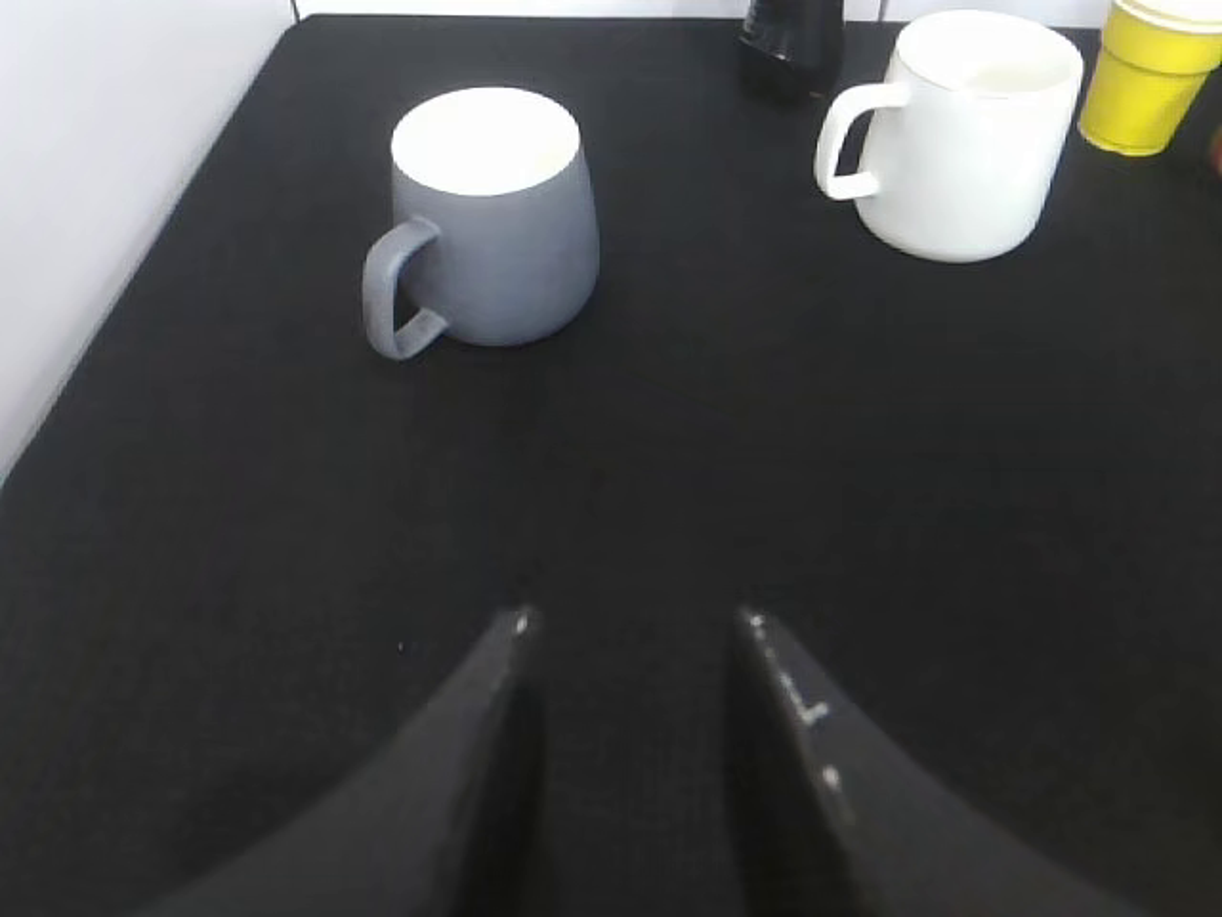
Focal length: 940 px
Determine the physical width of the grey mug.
87 mm.
